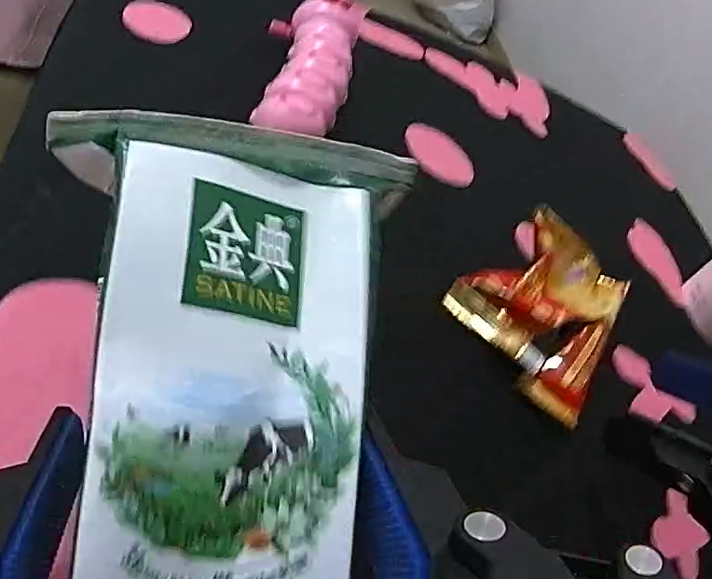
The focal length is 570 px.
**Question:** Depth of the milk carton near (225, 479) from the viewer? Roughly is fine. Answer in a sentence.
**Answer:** The depth is 89 millimeters.

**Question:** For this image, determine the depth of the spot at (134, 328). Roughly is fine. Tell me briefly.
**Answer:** Roughly 88 millimeters.

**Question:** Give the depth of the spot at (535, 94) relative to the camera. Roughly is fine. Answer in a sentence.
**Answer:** That's 450 millimeters.

